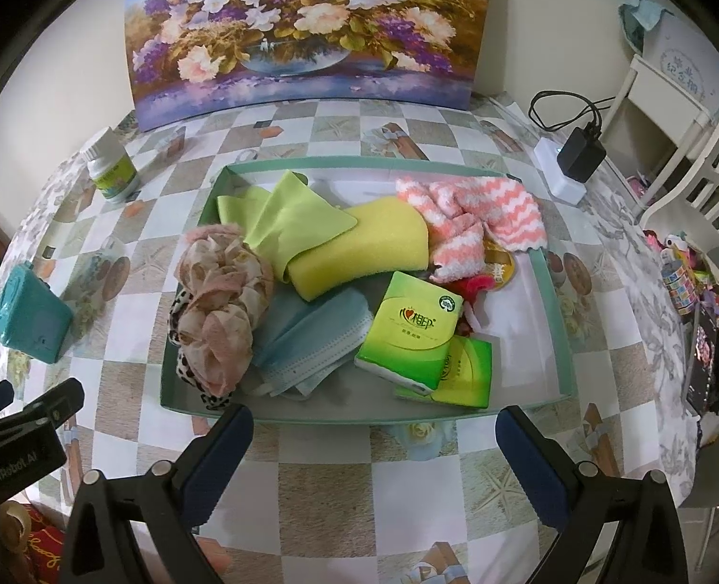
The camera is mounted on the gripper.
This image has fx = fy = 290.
Input: If I'm looking through this camera, how far away is point <455, 391>? Use millimetres. A rough figure will do.
Output: 167 mm
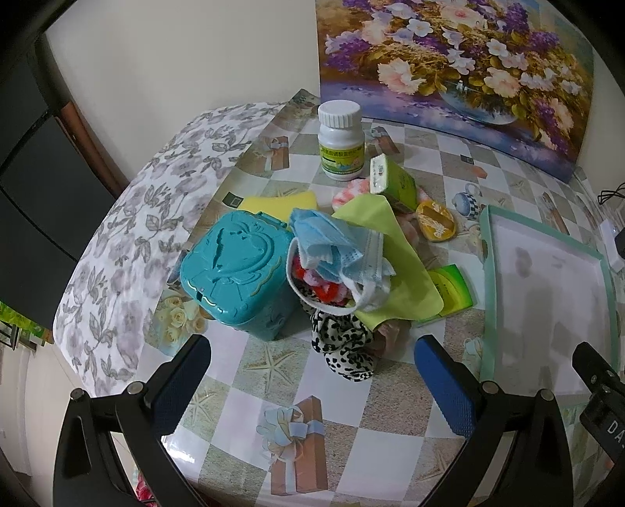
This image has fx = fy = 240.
Input: If I'm looking through this camera, how far away is point <163, 117>? Use millimetres. A rough figure will do.
Output: 598 mm
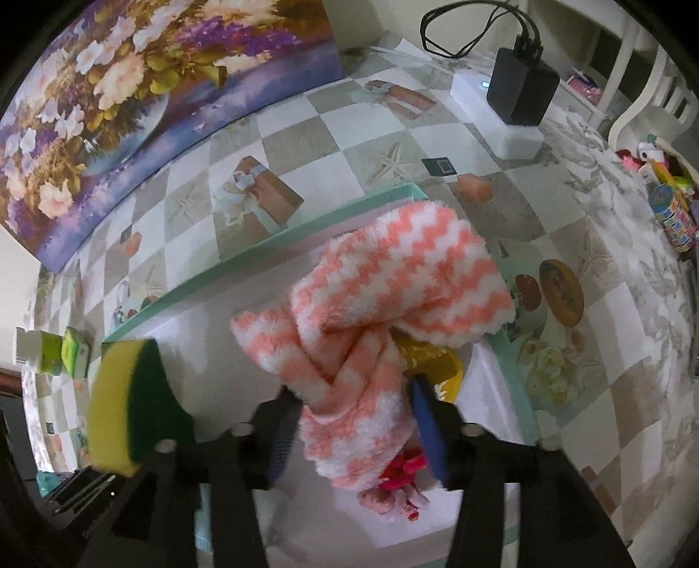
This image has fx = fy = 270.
Input: If I'm looking through this camera, how far away is point <345, 472>? Use millimetres. A rough figure will do.
Output: 102 mm
